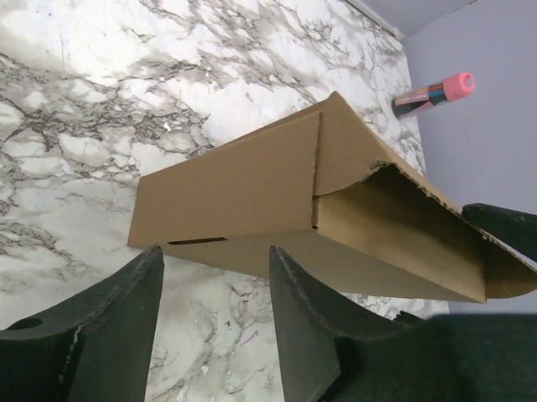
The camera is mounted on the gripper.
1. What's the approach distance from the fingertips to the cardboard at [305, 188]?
About 36 mm.
